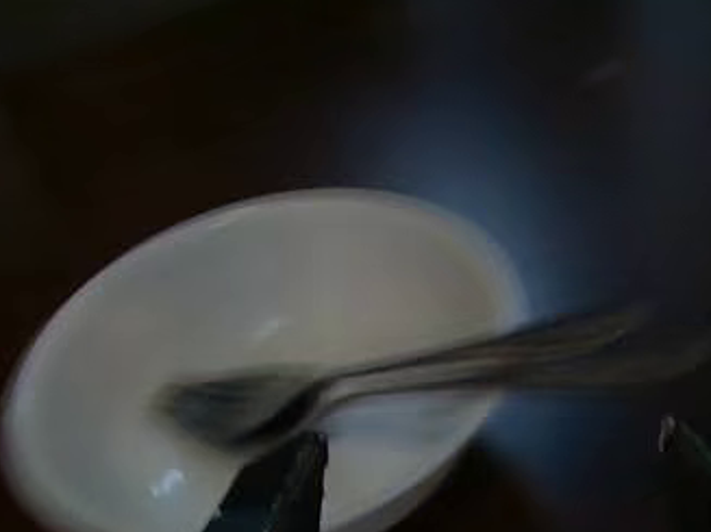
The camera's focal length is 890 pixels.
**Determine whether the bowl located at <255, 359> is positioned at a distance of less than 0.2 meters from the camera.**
Nope.

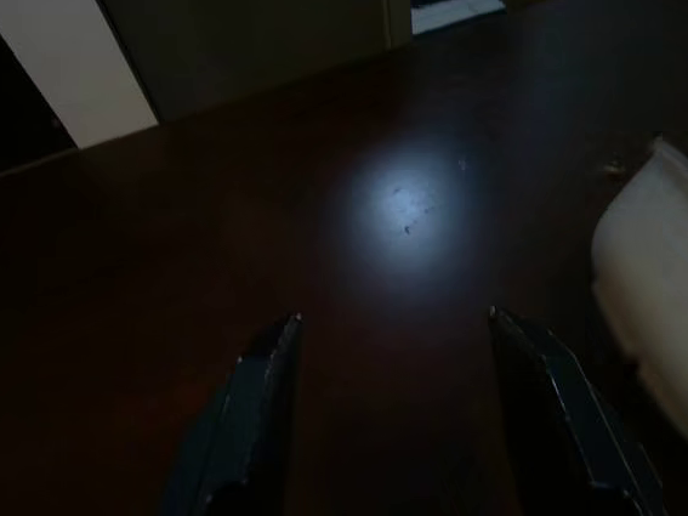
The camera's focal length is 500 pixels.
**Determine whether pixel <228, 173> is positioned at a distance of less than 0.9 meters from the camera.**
Yep.

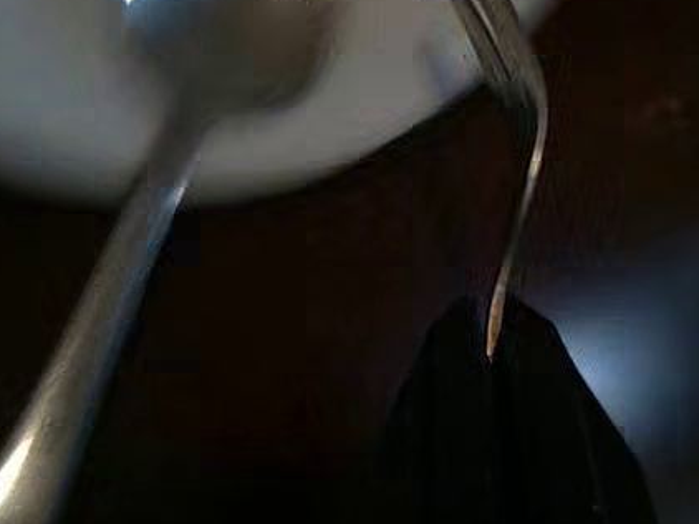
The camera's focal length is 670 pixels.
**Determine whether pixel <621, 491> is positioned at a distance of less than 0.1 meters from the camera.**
Yep.

